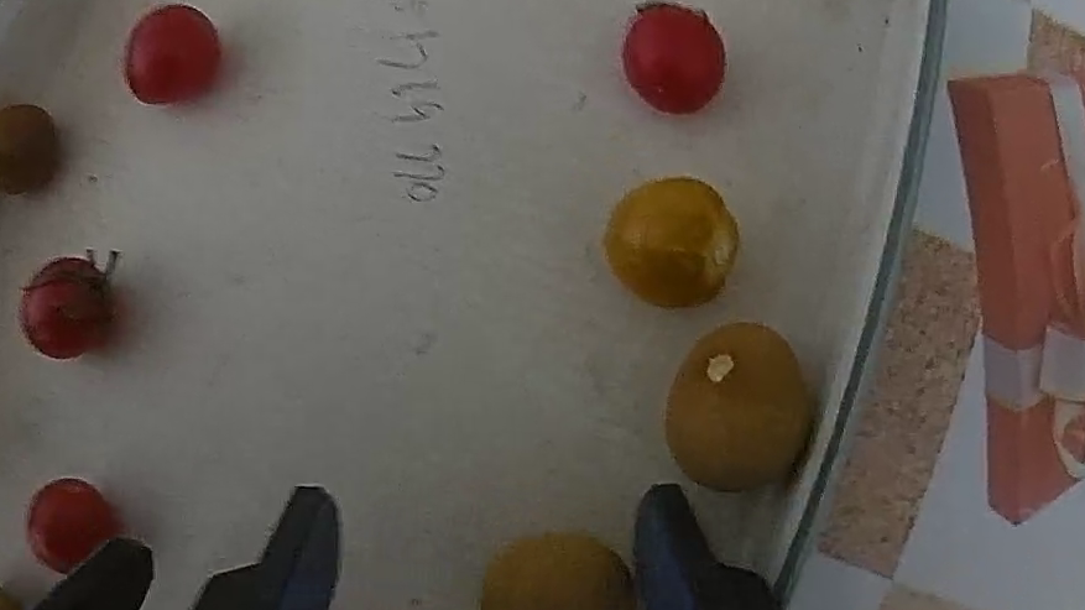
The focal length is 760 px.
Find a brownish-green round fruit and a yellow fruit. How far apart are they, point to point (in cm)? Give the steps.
Brownish-green round fruit: pixel (739, 400), depth ≈ 11.4 cm
Yellow fruit: pixel (671, 233), depth ≈ 12.4 cm
Gap in the image plane ≈ 2.8 cm
Depth gap = 12.4 − 11.4 = 1.0 cm
Distance = √(gap in the image plane² + depth gap²) = √(2.8² + 1.0²) = 3.0 cm
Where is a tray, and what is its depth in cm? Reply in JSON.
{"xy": [368, 300], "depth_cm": 15.1}
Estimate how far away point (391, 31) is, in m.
0.159
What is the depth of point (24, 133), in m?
0.162
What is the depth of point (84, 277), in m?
0.150
